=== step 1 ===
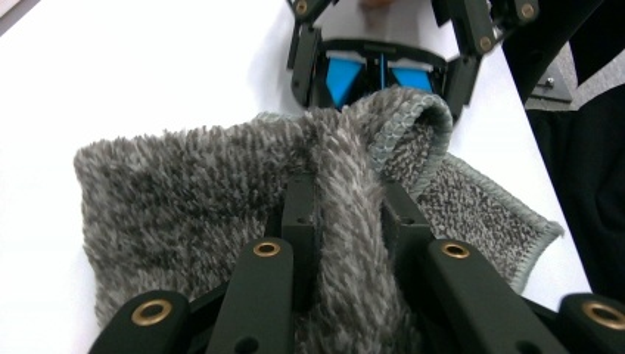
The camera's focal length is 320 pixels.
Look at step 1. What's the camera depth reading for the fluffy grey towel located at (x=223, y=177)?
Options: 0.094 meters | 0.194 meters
0.094 meters
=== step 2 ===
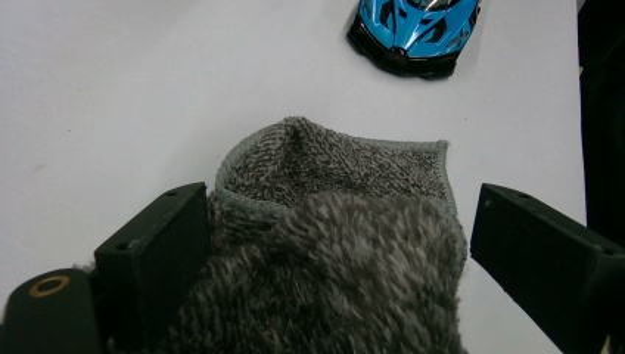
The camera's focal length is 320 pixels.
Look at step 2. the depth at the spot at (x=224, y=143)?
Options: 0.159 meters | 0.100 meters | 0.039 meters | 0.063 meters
0.159 meters
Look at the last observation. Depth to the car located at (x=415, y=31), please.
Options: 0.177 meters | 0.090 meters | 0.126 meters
0.177 meters
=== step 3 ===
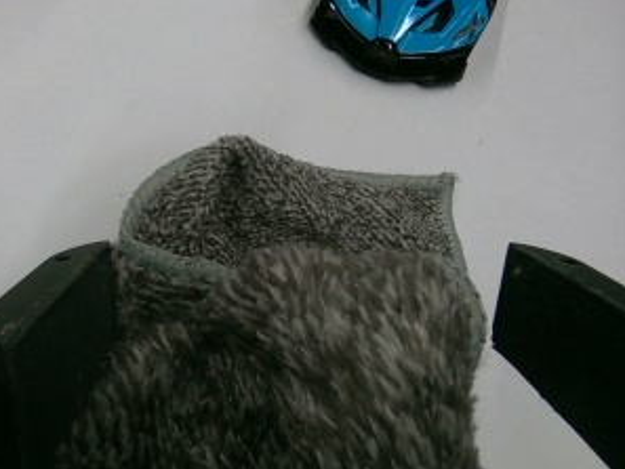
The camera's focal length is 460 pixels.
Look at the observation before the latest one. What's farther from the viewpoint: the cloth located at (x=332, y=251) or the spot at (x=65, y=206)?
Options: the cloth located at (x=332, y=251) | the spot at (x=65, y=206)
the spot at (x=65, y=206)
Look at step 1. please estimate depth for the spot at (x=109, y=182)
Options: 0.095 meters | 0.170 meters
0.095 meters
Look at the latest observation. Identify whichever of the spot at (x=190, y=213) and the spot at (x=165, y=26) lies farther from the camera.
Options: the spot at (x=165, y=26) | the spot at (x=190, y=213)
the spot at (x=165, y=26)
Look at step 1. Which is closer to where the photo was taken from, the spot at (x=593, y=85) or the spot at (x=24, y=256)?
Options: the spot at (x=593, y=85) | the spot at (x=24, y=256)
the spot at (x=24, y=256)
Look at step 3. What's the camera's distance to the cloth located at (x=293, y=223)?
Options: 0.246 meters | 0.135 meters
0.135 meters
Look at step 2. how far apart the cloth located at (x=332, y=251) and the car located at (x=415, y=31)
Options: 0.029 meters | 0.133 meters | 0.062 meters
0.133 meters
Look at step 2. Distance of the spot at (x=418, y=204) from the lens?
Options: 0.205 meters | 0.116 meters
0.116 meters
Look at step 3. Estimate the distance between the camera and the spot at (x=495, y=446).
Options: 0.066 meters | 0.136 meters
0.136 meters
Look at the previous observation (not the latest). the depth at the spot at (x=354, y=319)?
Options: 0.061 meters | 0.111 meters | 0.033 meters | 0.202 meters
0.111 meters
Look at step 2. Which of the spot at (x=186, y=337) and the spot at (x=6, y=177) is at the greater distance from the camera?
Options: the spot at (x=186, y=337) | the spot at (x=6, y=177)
the spot at (x=6, y=177)
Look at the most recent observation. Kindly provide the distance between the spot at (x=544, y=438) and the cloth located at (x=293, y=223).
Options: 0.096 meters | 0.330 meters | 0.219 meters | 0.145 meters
0.096 meters
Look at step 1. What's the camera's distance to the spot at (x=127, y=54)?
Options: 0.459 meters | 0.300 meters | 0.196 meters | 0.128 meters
0.196 meters
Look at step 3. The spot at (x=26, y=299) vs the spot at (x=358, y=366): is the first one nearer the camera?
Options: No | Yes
Yes
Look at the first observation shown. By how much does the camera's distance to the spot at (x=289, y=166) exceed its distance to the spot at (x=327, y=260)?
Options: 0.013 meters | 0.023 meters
0.023 meters
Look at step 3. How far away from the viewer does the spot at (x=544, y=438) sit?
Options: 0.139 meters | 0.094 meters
0.139 meters
